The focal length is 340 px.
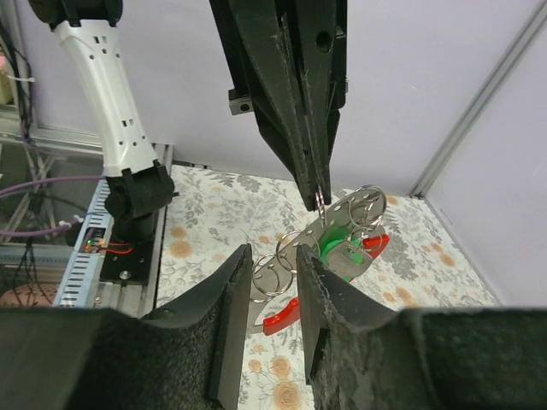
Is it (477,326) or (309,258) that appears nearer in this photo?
(477,326)

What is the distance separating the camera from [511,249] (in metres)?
0.737

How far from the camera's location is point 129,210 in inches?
18.69

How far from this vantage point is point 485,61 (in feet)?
2.561

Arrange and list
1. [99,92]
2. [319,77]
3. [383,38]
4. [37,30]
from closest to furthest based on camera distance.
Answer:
[319,77], [99,92], [37,30], [383,38]

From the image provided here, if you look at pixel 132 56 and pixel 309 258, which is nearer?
pixel 309 258

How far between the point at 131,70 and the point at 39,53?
162 millimetres

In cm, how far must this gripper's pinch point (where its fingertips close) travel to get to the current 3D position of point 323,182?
4.7

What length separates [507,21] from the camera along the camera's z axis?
0.726 m

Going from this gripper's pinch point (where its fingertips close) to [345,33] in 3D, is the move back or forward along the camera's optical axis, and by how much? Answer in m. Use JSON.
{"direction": "forward", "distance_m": 0.039}

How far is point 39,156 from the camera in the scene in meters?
0.688

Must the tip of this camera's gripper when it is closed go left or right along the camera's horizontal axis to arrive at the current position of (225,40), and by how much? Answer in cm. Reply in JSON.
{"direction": "left", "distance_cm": 2.7}

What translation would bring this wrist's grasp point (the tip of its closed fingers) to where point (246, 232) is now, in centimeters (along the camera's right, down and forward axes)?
(-5.8, 2.9, 51.2)

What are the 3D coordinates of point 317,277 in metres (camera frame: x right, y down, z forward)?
(0.013, 0.021, 0.103)

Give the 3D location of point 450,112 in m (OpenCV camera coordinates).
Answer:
(0.452, -0.251, 0.861)

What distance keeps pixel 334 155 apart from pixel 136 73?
1.680 feet

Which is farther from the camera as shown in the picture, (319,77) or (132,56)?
(132,56)

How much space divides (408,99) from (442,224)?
34.3cm

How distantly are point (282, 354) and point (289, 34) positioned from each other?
447 millimetres

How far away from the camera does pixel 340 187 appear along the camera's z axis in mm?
890

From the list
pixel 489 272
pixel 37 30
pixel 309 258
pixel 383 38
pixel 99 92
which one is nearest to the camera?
pixel 309 258

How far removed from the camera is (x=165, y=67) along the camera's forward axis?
68.6 centimetres

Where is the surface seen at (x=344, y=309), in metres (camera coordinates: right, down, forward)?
(0.016, 0.023, 0.077)

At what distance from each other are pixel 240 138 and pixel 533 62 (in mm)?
677

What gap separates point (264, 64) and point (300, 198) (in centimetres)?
64.0

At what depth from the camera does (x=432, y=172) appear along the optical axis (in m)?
0.967

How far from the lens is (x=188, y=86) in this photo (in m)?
0.721
